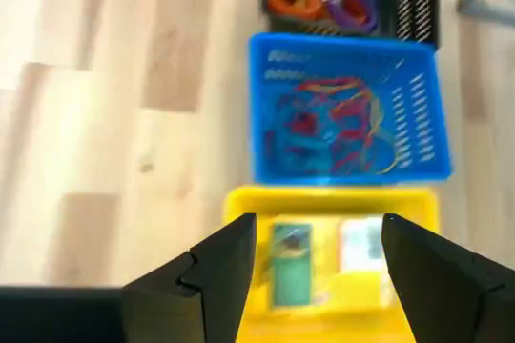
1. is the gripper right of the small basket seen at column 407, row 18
no
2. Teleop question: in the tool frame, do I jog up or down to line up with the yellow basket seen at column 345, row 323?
down
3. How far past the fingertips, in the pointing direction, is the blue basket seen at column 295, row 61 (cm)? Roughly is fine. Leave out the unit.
17
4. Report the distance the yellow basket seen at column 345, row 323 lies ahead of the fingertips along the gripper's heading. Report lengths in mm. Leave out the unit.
83
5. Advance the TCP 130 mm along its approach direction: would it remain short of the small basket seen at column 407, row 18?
yes
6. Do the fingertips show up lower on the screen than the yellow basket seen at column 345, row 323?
no
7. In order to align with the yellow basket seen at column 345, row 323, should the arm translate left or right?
right
